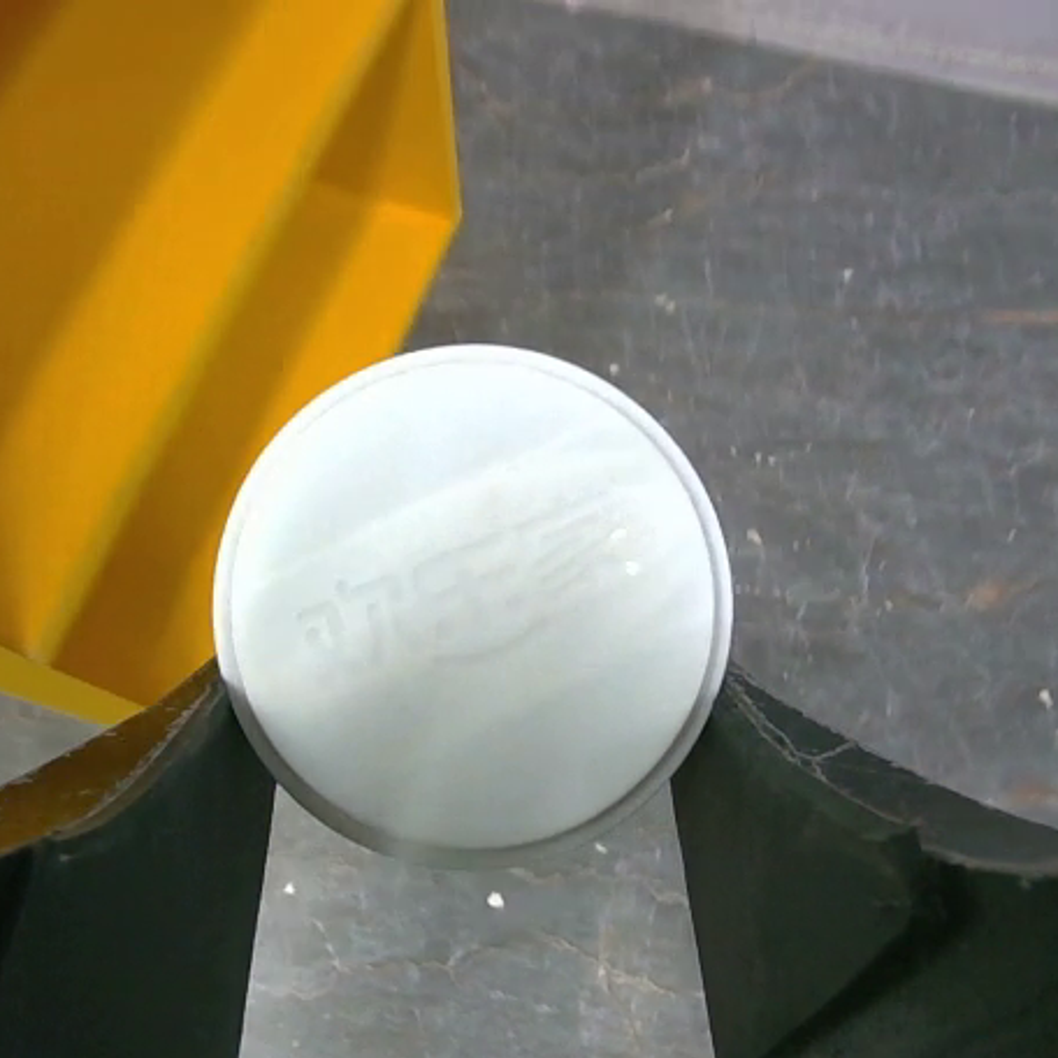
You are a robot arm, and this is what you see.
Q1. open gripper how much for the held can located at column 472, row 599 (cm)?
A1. 6.4

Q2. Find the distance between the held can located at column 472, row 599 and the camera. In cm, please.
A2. 11.1

